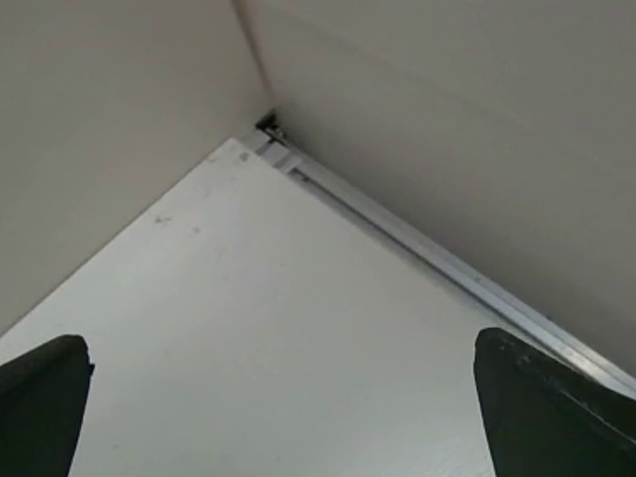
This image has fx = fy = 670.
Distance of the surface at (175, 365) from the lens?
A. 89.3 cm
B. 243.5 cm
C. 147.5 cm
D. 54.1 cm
D.
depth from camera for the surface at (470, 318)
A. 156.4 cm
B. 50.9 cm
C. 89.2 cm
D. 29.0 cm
B.
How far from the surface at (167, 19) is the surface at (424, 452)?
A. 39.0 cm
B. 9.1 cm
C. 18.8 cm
A.
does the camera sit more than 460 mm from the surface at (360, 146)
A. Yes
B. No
A.
